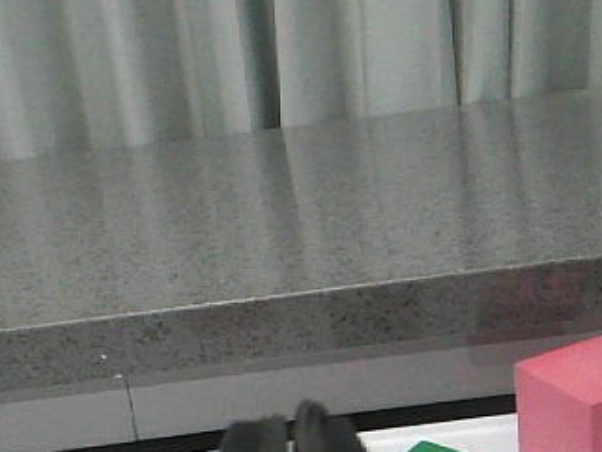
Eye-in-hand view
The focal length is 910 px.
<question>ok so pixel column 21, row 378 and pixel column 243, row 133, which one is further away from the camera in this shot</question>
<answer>Pixel column 243, row 133.</answer>
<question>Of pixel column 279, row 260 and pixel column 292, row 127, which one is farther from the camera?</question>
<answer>Pixel column 292, row 127.</answer>
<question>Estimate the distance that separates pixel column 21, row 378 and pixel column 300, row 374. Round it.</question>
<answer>0.17 metres.</answer>
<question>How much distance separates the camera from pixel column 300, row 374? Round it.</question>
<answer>0.56 metres.</answer>
